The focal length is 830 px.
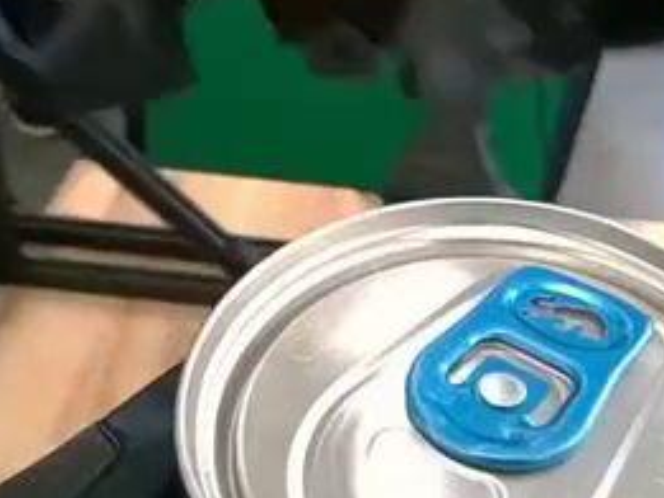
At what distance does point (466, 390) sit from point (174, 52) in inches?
6.84

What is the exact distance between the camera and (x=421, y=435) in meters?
0.07

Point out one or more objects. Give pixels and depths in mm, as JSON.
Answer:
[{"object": "blue-tabbed can", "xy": [512, 440], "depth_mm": 68}]

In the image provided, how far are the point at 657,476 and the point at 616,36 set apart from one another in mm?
173

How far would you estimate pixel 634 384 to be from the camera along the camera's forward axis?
73 millimetres

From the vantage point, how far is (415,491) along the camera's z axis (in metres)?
0.07

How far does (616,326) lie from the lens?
7.6 centimetres

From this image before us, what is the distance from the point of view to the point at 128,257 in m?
0.73

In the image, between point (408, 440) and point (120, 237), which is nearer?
point (408, 440)

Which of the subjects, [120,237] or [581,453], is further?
[120,237]

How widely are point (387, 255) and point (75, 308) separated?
651 millimetres

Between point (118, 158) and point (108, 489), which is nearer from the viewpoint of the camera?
point (108, 489)

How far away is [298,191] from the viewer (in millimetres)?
825

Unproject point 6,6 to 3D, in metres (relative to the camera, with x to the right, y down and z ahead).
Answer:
(-0.092, -0.069, 0.238)

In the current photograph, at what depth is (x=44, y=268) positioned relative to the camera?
71.4 centimetres

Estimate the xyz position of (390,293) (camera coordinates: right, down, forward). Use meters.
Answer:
(0.006, 0.004, 0.082)

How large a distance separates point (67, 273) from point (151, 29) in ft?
1.76

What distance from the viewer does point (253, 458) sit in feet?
0.23
